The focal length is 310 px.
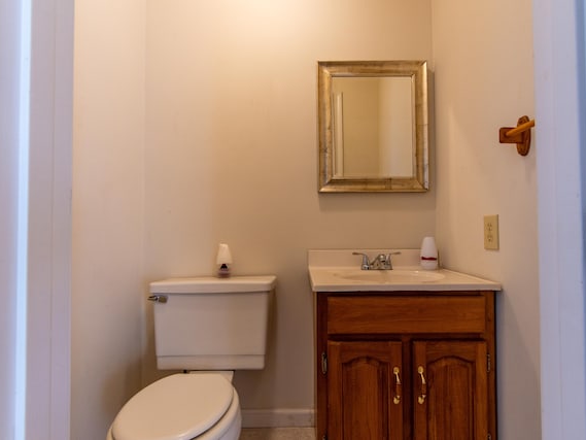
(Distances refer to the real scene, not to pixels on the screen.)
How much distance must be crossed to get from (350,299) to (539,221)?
2.20 ft

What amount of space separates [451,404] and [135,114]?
172cm

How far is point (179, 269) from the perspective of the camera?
1.51 metres

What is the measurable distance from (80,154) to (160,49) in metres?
0.76

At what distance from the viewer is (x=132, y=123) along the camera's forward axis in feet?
4.74

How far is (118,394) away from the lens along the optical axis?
1308mm

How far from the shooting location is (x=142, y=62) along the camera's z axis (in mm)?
1529

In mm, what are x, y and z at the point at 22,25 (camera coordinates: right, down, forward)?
(-291, -210, 342)

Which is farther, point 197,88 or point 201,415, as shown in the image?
point 197,88

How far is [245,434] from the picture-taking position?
4.69ft

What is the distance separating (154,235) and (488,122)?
58.6 inches

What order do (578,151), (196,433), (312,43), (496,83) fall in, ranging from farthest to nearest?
1. (312,43)
2. (496,83)
3. (196,433)
4. (578,151)

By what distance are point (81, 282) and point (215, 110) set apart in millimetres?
948

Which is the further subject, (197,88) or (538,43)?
(197,88)

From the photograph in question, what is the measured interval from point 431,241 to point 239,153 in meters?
1.01

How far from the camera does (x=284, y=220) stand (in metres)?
1.52

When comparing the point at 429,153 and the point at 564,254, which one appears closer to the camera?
the point at 564,254

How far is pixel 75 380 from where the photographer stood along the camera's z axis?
1.07 m

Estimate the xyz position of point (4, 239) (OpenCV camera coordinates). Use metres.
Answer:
(-0.30, 0.02, 0.33)

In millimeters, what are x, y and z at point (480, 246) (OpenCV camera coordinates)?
(691, 98, 1110)

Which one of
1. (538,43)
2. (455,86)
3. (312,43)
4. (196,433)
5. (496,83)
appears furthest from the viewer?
(312,43)

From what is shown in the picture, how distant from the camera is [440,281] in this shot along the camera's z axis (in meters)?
1.03

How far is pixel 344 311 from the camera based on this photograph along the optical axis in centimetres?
100
